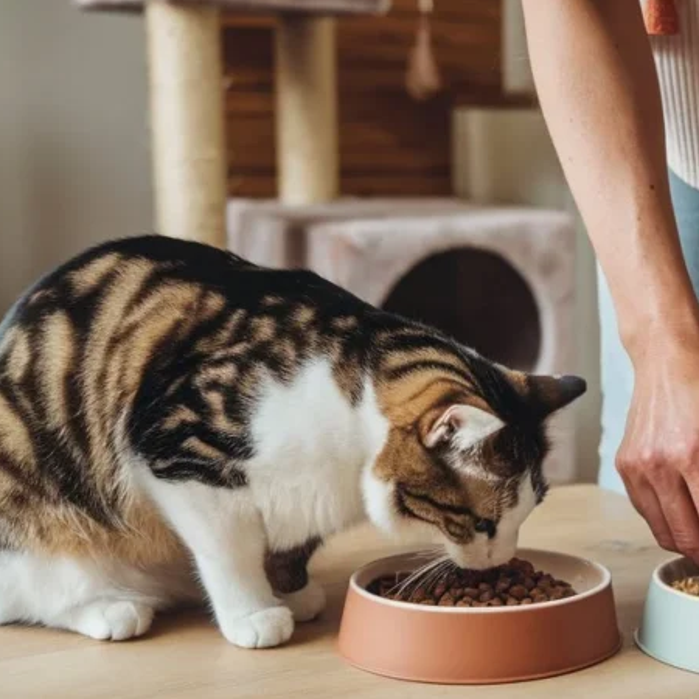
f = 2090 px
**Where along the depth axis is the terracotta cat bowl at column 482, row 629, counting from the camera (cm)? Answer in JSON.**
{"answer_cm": 108.7}

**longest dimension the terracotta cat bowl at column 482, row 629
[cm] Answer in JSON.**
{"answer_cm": 14.5}

